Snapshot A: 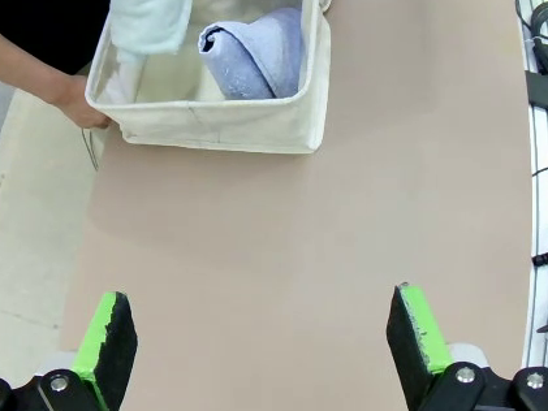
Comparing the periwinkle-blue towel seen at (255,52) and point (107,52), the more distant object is point (107,52).
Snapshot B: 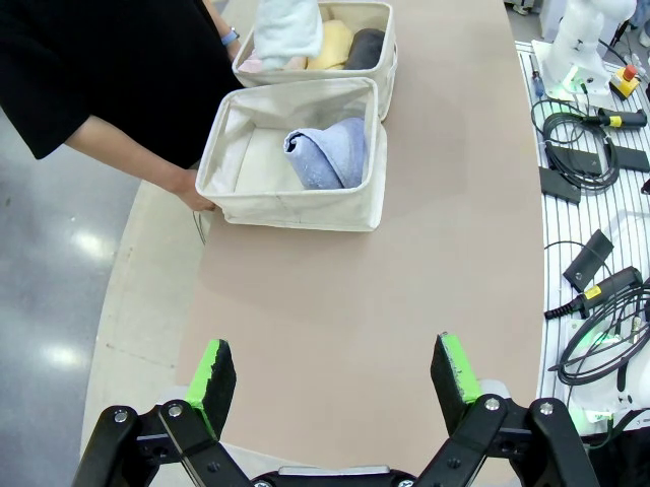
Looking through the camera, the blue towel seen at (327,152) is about 498 millimetres away.
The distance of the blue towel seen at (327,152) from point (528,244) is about 367 millimetres.
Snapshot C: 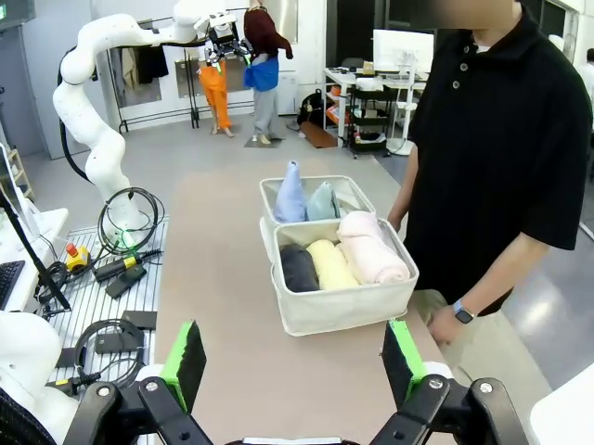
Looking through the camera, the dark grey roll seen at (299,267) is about 742 millimetres away.
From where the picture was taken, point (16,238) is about 1062 millimetres away.
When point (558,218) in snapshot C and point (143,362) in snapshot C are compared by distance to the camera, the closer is point (558,218) in snapshot C.
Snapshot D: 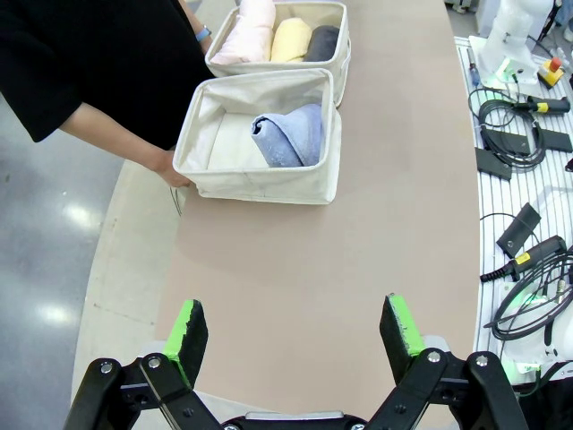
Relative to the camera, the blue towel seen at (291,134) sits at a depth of 503 millimetres.
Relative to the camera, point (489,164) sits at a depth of 713 millimetres.
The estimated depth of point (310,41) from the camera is 677 millimetres.
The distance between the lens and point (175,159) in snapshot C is 3427 millimetres.
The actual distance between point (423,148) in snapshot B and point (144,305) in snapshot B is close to 1491 millimetres.
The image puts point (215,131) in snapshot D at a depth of 697 millimetres.
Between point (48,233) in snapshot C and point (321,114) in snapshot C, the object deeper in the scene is point (321,114) in snapshot C.
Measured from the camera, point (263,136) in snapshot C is 3640 millimetres away.
